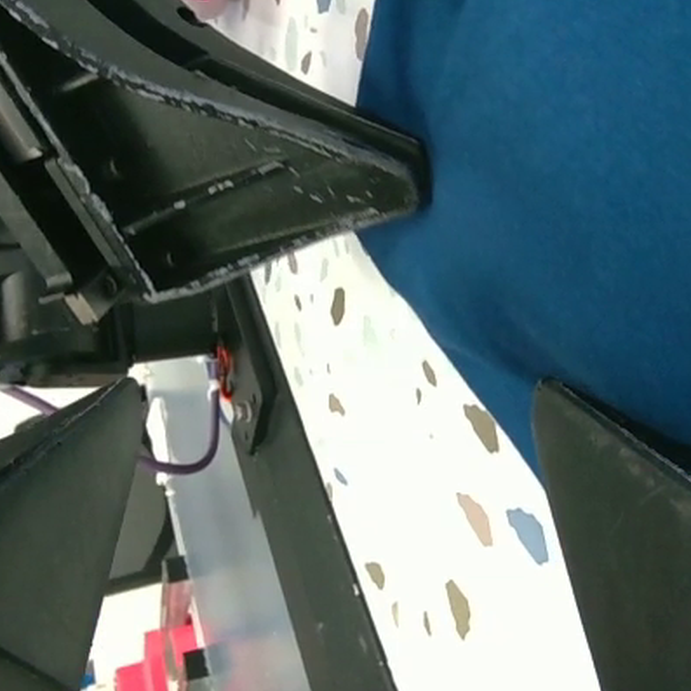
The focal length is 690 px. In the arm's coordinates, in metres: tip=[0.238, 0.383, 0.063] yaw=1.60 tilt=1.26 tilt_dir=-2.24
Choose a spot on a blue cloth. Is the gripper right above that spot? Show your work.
Blue cloth: pixel (636, 73)
Going straight down, the gripper lands at: (496, 375)
Gap right in the image ≈ 0.042 m
Gap up in the image ≈ 0.064 m
Image right, in the arm's axes = (cos(yaw), sin(yaw)) = (cos(1.60), sin(1.60)) = (-0.029, 1.000)
Image up, in the arm's axes = (-sin(yaw), cos(yaw)) = (-1.000, -0.029)
Move = gap right * image right + gap up * image up = 0.042 * (-0.029, 1.000) + 0.064 * (-1.000, -0.029) = (-0.065, 0.040) m
Target = tip + move = (0.238, 0.383) + (-0.065, 0.040) = (0.173, 0.423) m
Distance to move = sqrt((-0.065)^2 + 0.040^2) = 0.076 m
Lined up (within 0.02 m)? 0.076 >= 0.02, so no
